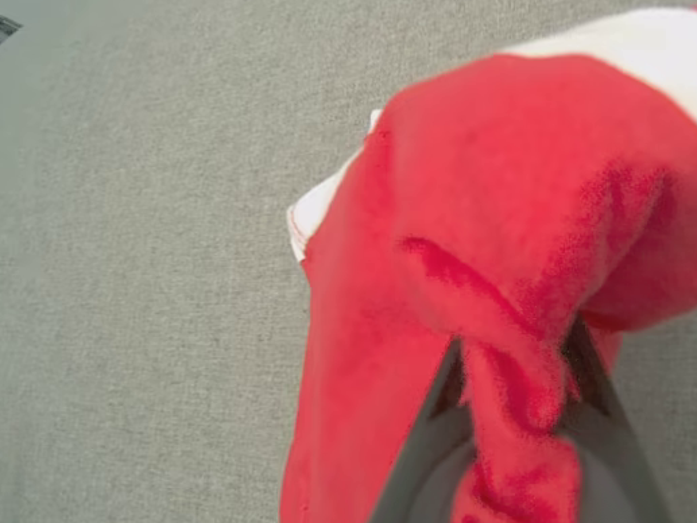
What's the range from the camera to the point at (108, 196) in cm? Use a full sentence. The photo places the point at (108, 196) at a depth of 37.5 centimetres.
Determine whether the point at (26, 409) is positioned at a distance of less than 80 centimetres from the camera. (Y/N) Y
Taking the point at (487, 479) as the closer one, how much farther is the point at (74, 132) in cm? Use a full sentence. The point at (74, 132) is farther from the camera than the point at (487, 479) by 35.9 centimetres.
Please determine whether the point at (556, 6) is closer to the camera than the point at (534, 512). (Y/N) N
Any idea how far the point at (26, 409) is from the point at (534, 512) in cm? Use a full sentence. A straight line from the point at (26, 409) to the point at (534, 512) would be 36.2 centimetres long.
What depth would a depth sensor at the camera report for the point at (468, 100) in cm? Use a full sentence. The point at (468, 100) has a depth from the camera of 8.8 centimetres.
